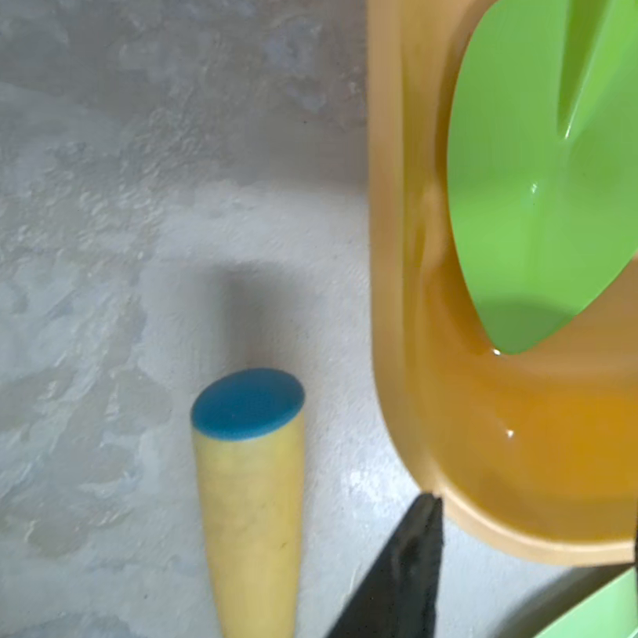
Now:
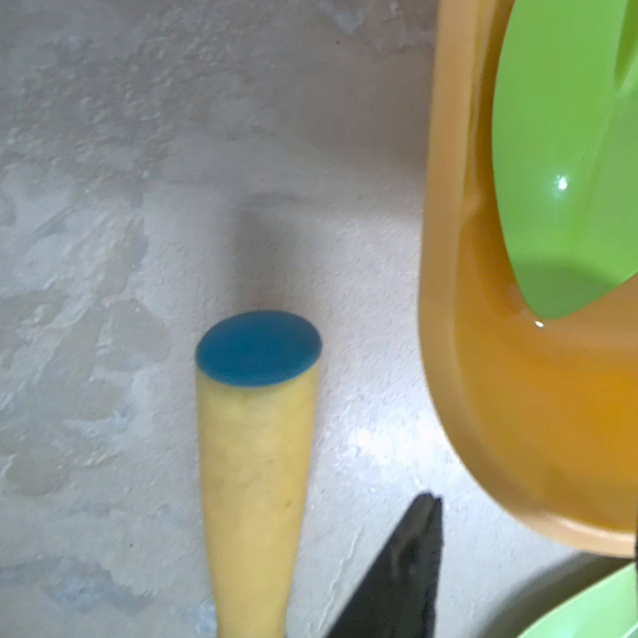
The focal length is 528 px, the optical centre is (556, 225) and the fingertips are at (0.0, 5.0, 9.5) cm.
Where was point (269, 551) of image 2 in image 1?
[271, 590]
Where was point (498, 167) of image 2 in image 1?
[455, 219]
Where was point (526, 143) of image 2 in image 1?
[479, 195]
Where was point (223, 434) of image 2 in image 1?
[219, 485]
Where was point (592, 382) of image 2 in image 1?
[558, 407]
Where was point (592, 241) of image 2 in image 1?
[547, 277]
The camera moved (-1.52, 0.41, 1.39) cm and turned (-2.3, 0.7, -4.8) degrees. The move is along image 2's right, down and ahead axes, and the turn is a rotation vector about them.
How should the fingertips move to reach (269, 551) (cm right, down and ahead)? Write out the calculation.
Match in image 1: (271, 590)
Lens distortion: small
With the camera's turn undone = (271, 590) rotated by (2.3, -0.7, 4.8) degrees = (242, 537)
Shift in x = 242 - 269 = -27 px
Pixels from centre = 242 - 556 = -314 px
Depth = (focal length · move right - pixels from centre · move ahead) / shift = (528 · (-1.52) - (-314) · 1.39) / (-27) = (-802.56 - (-436.46)) / (-27) = -366.1 / (-27) = 13.6 cm
Right of the camera ≈ -7.4 cm
Down from the camera ≈ 7.9 cm
From the fingertips = (right, down, depth) - fingertips = (-7.4, 7.9, 13.6) - (0.0, 5.0, 9.5) = (-7.4, 2.9, 4.1) cm
If I closed now, would that point be between the fingertips? no
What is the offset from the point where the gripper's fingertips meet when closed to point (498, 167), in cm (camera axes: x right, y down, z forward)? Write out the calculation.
Match in image 1: (455, 219)
Lens distortion: small
With the camera's turn undone = (455, 219) rotated by (2.3, -0.7, 4.8) degrees = (450, 189)
Shift in x = 450 - 498 = -48 px
Pixels from centre = 450 - 556 = -106 px
Depth = (focal length · move right - pixels from centre · move ahead) / shift = (528 · (-1.52) - (-106) · 1.39) / (-48) = (-802.56 - (-147.34)) / (-48) = -655.22 / (-48) = 13.7 cm
Right of the camera = (x - centre x) · depth / focal length = (498 - 556) · 13.7 / 528 = -1.5 cm
Down from the camera = (y - centre y) · depth / focal length = (167 - 225) · 13.7 / 528 = -1.5 cm
From the fingertips = (right, down, depth) - fingertips = (-1.5, -1.5, 13.7) - (0.0, 5.0, 9.5) = (-1.5, -6.5, 4.2) cm
If I closed now, would that point be between the fingertips? no
